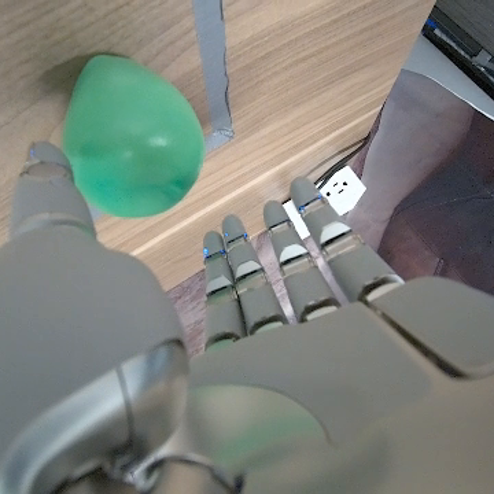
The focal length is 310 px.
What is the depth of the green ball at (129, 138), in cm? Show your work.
True size ≈ 6.5 cm
Opposite edges: (66, 121), (202, 159)
Apparent size = √((202 - 66)² + (159 - 121)²) = 141 px
Distance from the camera = focal length · true size / apparent size = 310 · 6.5 / 141 = 14.3 cm
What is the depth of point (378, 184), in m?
0.529
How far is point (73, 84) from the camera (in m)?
0.165
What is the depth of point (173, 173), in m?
0.148
